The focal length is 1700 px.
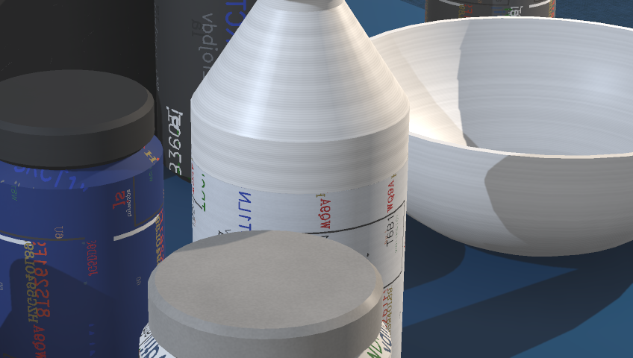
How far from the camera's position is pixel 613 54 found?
781 mm

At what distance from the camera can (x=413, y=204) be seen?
677mm

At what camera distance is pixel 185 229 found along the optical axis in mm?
722

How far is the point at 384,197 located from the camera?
52.1 cm

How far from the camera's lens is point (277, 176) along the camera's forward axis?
0.506 metres

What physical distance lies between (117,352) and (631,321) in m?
0.199

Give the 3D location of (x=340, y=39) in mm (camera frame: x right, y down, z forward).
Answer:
(7, -42, 510)

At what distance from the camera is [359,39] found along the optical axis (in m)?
0.517

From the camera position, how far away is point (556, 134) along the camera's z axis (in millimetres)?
784

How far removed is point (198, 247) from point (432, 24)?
32.2cm

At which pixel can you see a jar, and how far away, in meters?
(78,214), 0.564 meters

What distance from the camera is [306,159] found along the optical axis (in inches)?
19.82

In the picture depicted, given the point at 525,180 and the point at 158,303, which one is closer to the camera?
the point at 158,303

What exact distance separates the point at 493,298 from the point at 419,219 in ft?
0.159

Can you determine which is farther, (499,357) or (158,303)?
(499,357)

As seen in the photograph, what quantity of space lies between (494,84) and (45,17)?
0.211m

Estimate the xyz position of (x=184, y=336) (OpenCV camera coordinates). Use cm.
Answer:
(-3.5, 4.2, 44.6)

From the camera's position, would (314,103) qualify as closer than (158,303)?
No
